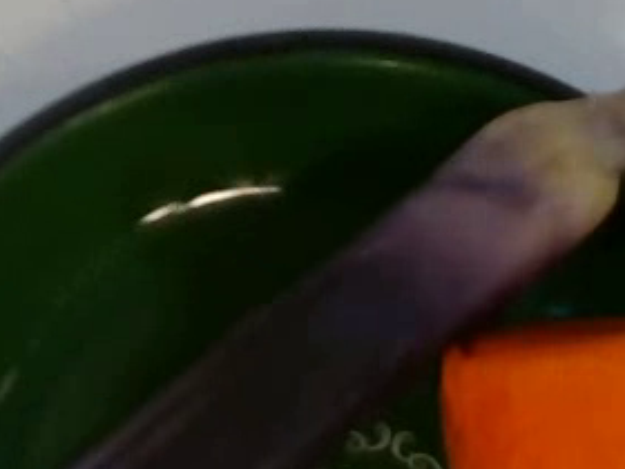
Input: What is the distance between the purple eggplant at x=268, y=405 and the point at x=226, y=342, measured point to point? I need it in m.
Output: 0.017
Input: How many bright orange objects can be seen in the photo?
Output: Just one
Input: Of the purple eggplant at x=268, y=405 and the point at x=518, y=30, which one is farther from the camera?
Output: point at x=518, y=30
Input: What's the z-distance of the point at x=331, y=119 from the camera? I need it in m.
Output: 0.293
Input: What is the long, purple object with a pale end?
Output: It looks like an eggplant.
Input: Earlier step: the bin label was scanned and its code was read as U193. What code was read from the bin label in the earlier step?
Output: The bin label's code was U193.
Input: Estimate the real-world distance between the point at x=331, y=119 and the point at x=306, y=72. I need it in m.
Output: 0.013
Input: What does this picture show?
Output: A long purple object that looks like an eggplant lies across a shiny dark green dish, with a bright orange object beside it.
